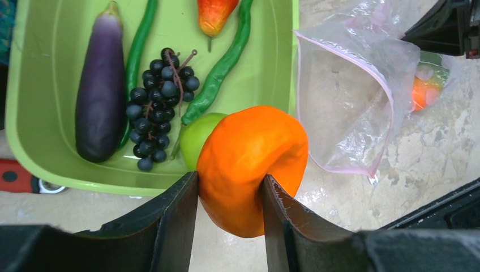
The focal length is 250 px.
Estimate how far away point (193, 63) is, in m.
0.338
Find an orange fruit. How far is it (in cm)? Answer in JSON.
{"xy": [255, 153], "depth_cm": 12.9}
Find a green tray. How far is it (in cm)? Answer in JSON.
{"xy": [51, 164], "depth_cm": 23.1}
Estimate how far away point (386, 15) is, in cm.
33.9
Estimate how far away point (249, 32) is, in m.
0.346
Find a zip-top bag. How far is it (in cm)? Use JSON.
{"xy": [351, 102], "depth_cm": 38.9}
